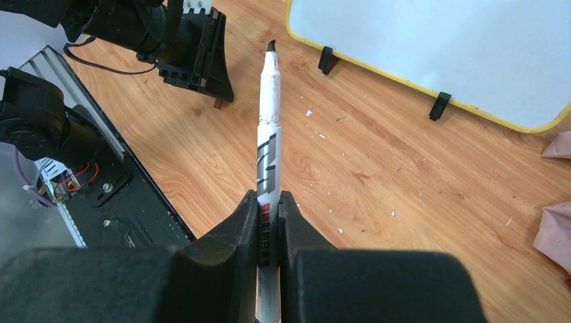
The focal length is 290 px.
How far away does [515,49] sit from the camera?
0.933ft

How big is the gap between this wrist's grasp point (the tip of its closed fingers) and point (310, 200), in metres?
0.22

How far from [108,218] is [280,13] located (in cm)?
42.0

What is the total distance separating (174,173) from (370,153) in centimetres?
27.3

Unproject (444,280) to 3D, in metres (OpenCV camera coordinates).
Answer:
(0.018, 0.013, 0.032)

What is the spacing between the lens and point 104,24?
0.26 metres

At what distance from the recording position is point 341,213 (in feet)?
1.13

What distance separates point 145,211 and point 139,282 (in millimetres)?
411

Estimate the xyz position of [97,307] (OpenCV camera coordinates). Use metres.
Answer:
(-0.020, 0.016, 0.030)

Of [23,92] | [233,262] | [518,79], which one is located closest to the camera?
[233,262]

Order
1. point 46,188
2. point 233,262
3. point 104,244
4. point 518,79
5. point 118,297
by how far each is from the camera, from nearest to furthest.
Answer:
1. point 118,297
2. point 233,262
3. point 518,79
4. point 104,244
5. point 46,188

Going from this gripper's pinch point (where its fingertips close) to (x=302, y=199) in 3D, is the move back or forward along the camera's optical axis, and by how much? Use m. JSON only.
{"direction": "forward", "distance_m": 0.212}

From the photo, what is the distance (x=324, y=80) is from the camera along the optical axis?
419 millimetres

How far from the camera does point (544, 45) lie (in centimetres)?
27.1

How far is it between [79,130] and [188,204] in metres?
0.19

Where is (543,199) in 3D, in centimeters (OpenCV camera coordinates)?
(27.7, 4.2, 30.4)

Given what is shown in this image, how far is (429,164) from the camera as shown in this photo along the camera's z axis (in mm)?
343

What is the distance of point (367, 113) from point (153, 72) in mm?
369

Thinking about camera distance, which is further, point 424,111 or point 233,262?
point 424,111

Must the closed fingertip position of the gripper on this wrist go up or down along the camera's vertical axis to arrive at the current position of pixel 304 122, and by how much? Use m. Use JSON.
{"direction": "up", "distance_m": 0.071}

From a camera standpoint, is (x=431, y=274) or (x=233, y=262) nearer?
(x=431, y=274)

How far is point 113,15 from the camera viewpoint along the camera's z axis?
10.14 inches

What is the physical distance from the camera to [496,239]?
30.0 cm

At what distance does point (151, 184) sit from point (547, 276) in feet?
1.56

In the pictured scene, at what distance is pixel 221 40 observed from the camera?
366 millimetres

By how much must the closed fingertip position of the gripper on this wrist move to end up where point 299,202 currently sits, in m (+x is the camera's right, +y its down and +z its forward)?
(0.027, 0.034, 0.211)

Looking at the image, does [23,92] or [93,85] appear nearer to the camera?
[23,92]
